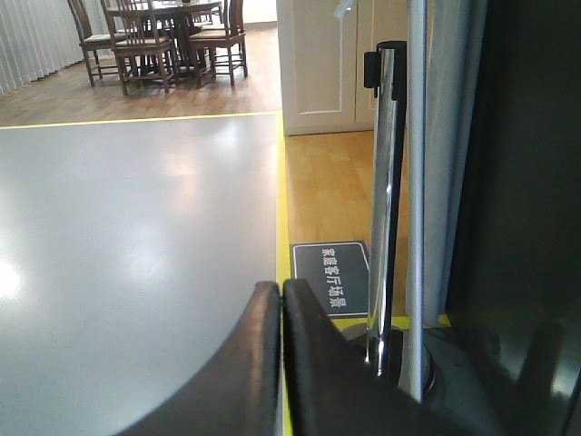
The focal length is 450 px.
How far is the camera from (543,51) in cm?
80.5

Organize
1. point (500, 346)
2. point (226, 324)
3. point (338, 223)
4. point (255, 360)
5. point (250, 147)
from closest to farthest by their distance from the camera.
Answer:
point (255, 360), point (500, 346), point (226, 324), point (338, 223), point (250, 147)

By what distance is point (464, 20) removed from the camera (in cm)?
98.6

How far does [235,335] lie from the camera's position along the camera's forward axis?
0.297 feet

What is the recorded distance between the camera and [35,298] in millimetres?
1573

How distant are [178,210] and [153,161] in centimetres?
67.7

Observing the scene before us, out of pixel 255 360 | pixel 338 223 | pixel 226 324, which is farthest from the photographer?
pixel 338 223

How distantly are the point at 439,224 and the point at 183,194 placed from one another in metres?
1.301

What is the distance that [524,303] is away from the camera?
0.961m

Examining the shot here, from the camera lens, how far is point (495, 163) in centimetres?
102.9

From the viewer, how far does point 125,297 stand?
1519 millimetres

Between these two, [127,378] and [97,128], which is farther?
[97,128]

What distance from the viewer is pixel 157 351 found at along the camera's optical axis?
1.281m

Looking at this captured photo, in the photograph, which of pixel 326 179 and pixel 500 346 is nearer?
pixel 500 346

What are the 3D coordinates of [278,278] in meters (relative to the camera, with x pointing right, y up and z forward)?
(0.001, -0.276, 1.577)

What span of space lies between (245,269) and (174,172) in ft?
3.349

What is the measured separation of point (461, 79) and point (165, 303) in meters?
1.095

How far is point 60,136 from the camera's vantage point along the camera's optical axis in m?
3.189

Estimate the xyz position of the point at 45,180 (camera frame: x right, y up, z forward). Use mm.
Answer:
(-1300, 115, 2514)

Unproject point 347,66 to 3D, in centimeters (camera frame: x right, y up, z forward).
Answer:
(46.4, 89.8, 298.4)

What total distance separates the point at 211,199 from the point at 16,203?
1027 millimetres

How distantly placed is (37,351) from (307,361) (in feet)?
4.972
